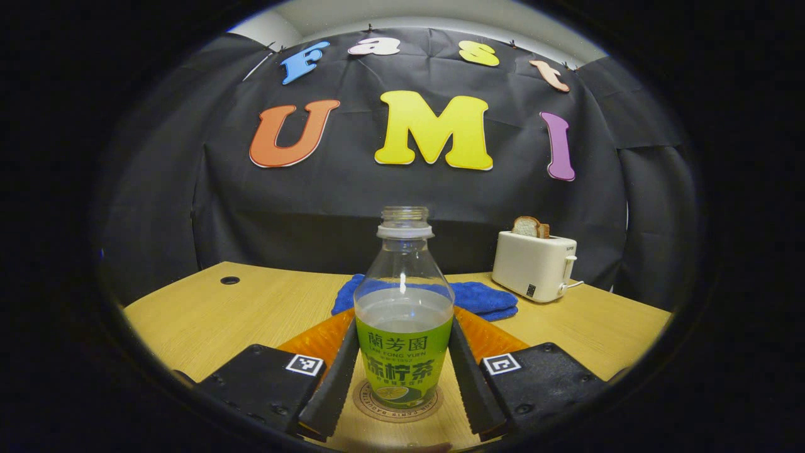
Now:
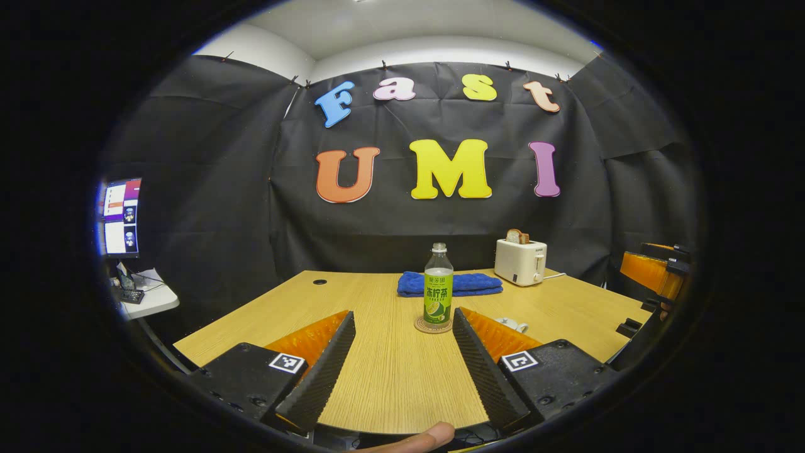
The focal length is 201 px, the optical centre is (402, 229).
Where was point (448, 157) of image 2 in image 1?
[433, 112]
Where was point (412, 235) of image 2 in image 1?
[371, 217]
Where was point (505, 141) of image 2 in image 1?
[509, 107]
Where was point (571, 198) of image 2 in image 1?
[583, 187]
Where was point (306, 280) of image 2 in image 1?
[212, 277]
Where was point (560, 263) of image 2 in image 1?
hidden
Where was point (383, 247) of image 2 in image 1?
[326, 234]
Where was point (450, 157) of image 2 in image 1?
[437, 113]
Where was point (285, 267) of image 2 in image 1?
[207, 254]
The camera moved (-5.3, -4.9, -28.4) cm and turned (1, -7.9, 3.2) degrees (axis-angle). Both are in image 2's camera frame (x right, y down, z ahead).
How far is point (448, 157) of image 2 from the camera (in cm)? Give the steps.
Match in image 1: (433, 112)
Lens distortion: too large to triangulate
Depth by eye ~ 77.2 cm
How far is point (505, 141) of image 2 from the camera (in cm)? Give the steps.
Match in image 1: (509, 107)
Lens distortion: too large to triangulate
Depth by eye ~ 74.9 cm
